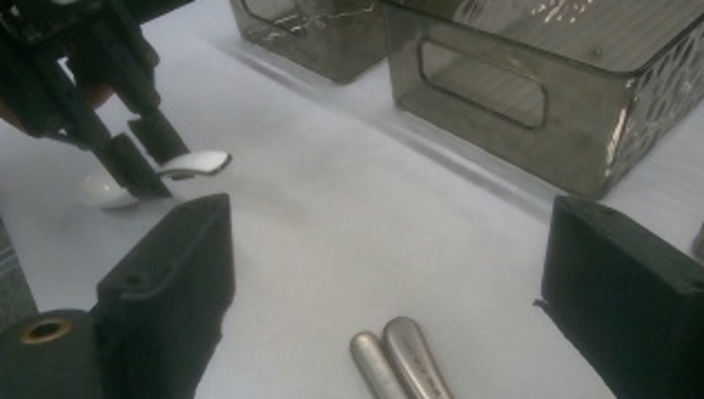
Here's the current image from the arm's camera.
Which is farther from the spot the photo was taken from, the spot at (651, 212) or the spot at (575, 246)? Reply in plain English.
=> Between the spot at (651, 212) and the spot at (575, 246), the one lying at greater depth is the spot at (651, 212).
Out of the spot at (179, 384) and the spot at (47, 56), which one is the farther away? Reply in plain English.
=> Ranking the spot at (179, 384) and the spot at (47, 56) by depth, the farther comes out as the spot at (47, 56).
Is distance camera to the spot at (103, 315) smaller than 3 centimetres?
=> no
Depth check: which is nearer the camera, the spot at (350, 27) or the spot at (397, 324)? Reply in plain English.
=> When the spot at (350, 27) and the spot at (397, 324) are compared by distance to the camera, the closer is the spot at (397, 324).
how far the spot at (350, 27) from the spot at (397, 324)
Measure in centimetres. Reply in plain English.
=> The straight-line distance between the spot at (350, 27) and the spot at (397, 324) is 21.9 centimetres.
